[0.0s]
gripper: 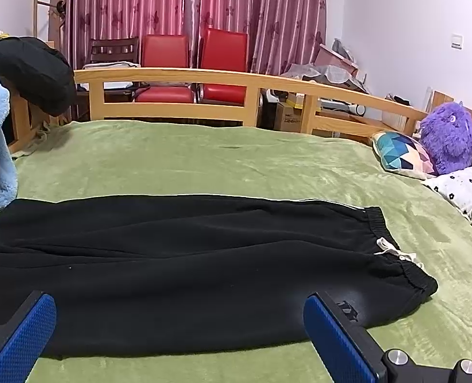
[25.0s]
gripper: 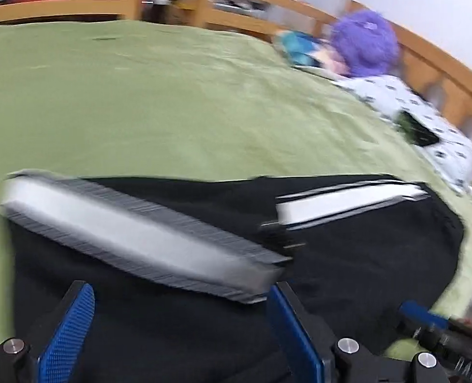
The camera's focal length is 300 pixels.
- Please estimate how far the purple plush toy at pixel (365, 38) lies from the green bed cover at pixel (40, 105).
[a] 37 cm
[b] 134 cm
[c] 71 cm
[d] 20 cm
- [b] 134 cm
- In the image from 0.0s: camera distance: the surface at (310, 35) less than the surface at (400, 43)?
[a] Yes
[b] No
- [b] No
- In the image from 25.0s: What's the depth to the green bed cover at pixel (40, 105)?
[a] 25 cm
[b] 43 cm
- [b] 43 cm
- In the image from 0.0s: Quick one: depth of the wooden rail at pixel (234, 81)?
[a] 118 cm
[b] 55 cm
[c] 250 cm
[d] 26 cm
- [a] 118 cm
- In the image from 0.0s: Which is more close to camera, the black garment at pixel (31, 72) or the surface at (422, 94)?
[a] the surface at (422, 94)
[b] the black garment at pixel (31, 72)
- [b] the black garment at pixel (31, 72)
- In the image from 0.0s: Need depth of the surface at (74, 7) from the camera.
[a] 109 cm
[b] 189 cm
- [b] 189 cm
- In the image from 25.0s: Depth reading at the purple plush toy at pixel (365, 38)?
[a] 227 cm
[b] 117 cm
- [b] 117 cm
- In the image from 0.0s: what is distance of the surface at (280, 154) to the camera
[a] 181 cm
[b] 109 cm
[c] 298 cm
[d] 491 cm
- [b] 109 cm
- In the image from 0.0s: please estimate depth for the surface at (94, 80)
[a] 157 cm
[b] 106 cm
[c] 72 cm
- [b] 106 cm
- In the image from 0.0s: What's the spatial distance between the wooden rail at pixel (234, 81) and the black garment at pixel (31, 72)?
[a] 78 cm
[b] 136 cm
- [a] 78 cm
